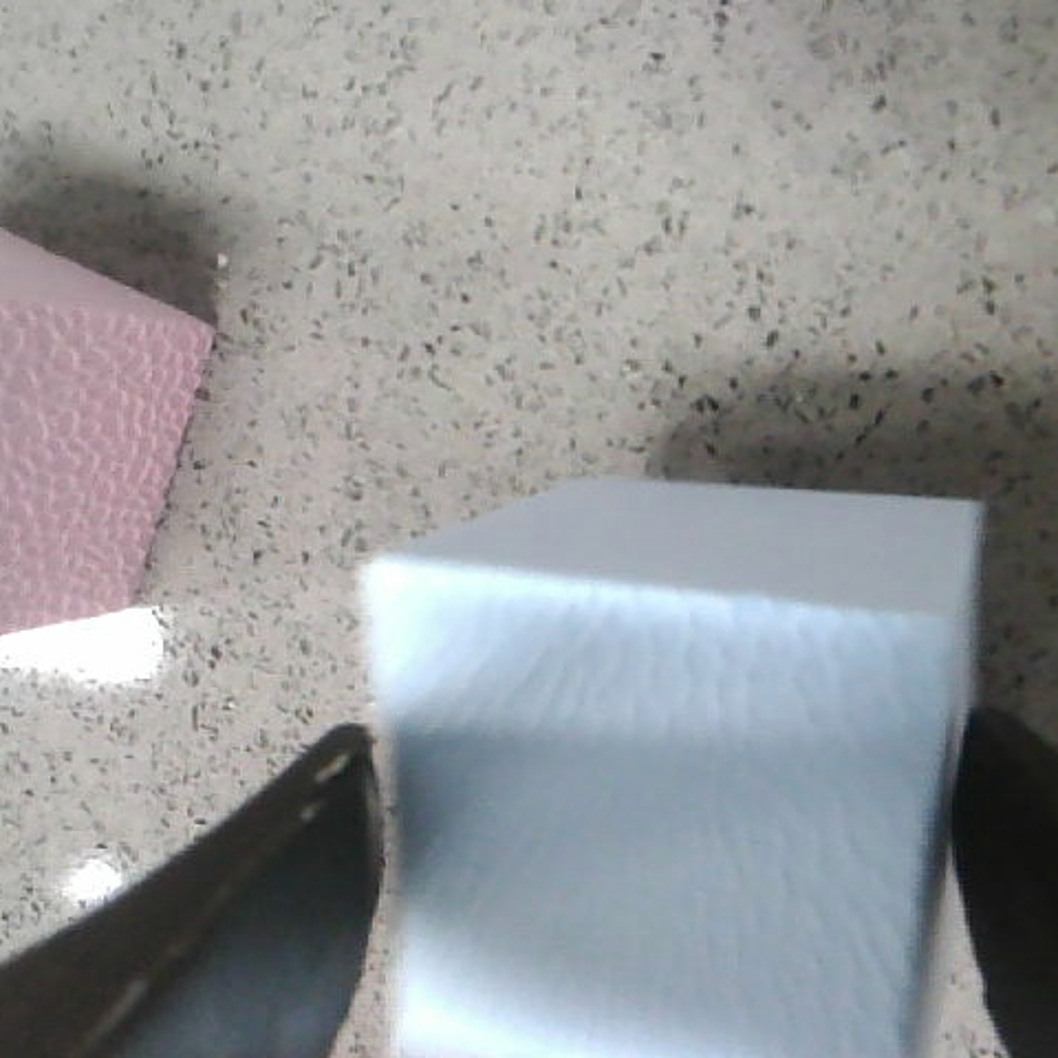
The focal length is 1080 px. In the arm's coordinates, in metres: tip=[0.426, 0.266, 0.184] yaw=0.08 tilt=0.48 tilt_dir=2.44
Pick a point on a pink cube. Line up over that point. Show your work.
Pink cube: pixel (82, 369)
Spot straight below the gripper: (693, 801)
Gap right in the image ≈ -0.112 m
Gap up in the image ≈ 0.054 m
Image right, in the arm's axes = (cos(yaw), sin(yaw)) = (cos(0.08), sin(0.08)) = (0.997, 0.080)
Image up, in the arm's axes = (-sin(yaw), cos(yaw)) = (-0.080, 0.997)
Move = gap right × image right + gap up × image up = -0.112 × (0.997, 0.080) + 0.054 × (-0.080, 0.997) = (-0.116, 0.045) m
Goal = tip + move = (0.426, 0.266) + (-0.116, 0.045) = (0.310, 0.311) m
Length of the move = √((-0.116)² + 0.045²) = 0.124 m
Already lined up (within 0.02 m)? 0.124 ≥ 0.02, so no
